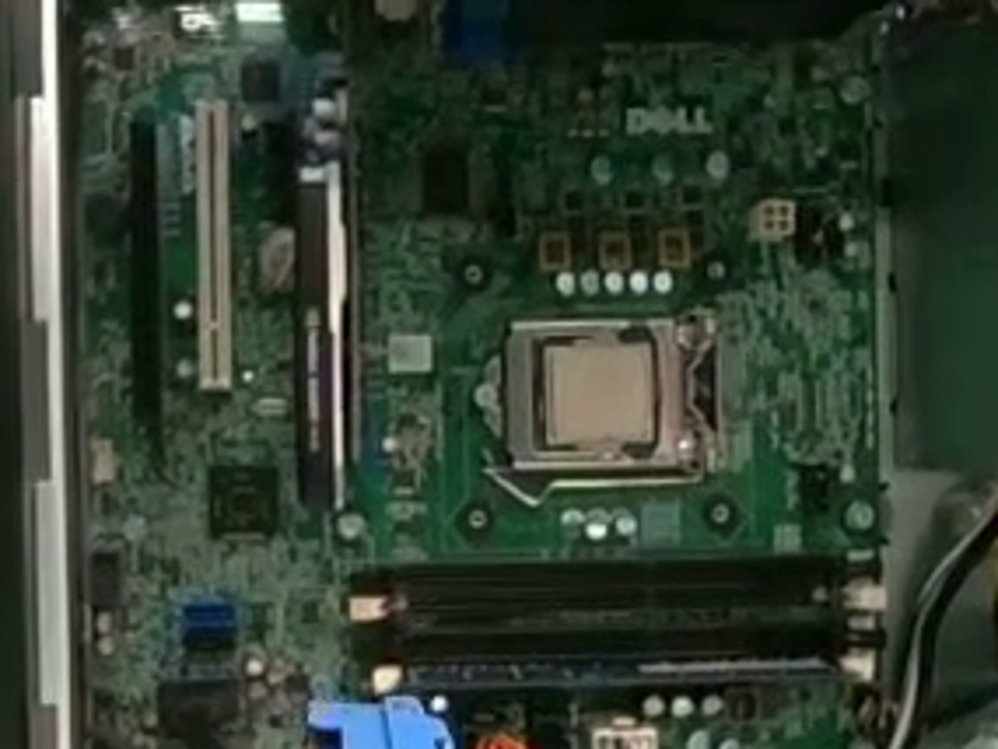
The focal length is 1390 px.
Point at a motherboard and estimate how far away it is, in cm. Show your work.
Location: (481, 390)
Edges: (81, 380), (876, 403)
Size in pixels = √((876 − 81)² + (403 − 380)²) = 795 px
True size ≈ 24.4 cm
Depth = focal length × true size ÷ size in pixels = 1390 × 24.4 ÷ 795 = 42.7 cm
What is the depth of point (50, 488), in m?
0.274
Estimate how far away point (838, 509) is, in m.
0.425
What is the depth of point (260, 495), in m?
0.424
